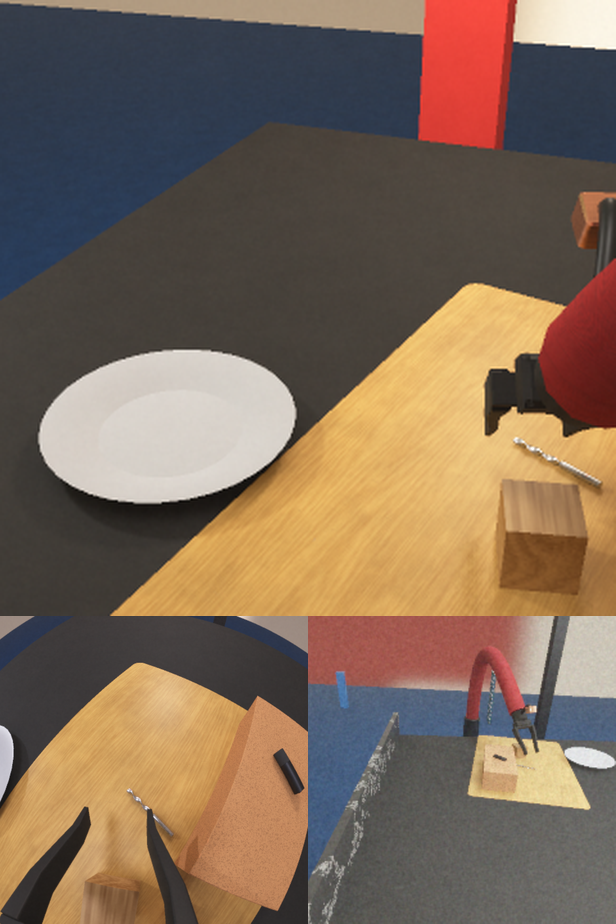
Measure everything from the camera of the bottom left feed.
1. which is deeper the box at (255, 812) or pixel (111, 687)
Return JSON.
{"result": "pixel (111, 687)"}
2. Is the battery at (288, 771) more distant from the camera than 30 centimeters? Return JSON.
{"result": false}
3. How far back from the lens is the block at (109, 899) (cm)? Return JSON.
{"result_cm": 12.2}
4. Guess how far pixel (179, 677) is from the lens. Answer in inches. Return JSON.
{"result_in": 12.1}
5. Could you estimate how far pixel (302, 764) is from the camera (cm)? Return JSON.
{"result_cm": 16.6}
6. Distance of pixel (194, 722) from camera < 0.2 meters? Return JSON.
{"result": false}
